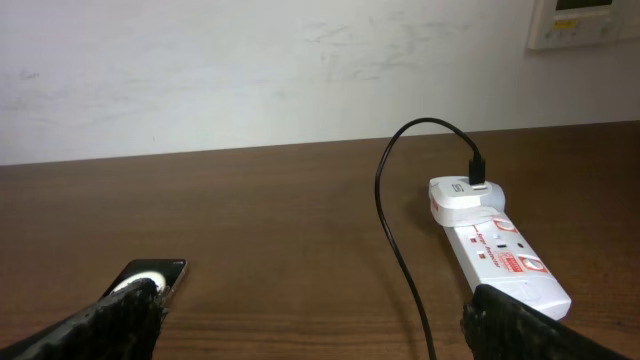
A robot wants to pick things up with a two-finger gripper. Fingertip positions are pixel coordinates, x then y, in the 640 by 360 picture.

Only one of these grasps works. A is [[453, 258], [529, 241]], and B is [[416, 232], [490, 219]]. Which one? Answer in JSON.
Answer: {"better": "A", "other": "finger_hits_object"}

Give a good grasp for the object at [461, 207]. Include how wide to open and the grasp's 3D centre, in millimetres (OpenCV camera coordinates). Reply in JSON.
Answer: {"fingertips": [[452, 252], [529, 238]], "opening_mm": 83, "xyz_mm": [175, 67, 324]}

